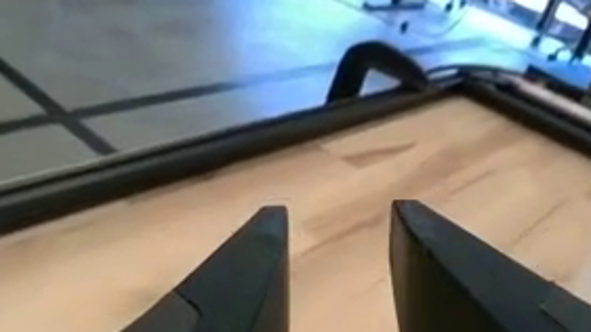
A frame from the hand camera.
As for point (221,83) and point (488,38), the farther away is point (488,38).
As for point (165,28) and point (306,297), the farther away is point (165,28).
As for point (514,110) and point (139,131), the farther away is point (139,131).
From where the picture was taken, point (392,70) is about 0.73 m away.
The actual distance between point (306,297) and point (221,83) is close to 2.69 m.
